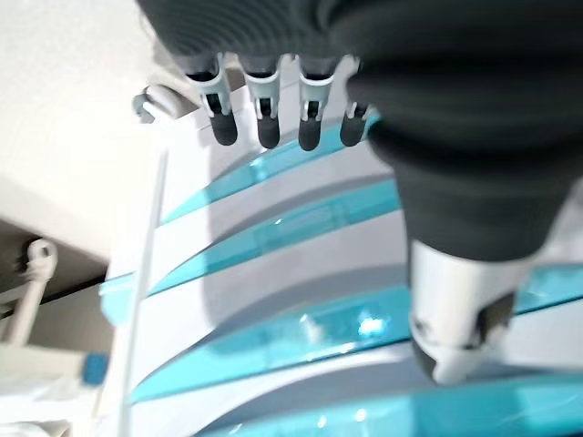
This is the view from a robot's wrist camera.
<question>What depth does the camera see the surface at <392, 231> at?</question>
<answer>Its depth is about 24.1 centimeters.</answer>
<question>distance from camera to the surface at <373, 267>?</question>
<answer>23.2 centimeters.</answer>
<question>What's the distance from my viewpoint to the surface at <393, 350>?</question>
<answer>Its depth is about 19.7 centimeters.</answer>
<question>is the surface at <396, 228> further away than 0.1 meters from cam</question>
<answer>Yes</answer>
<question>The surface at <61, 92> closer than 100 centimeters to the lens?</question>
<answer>Yes</answer>
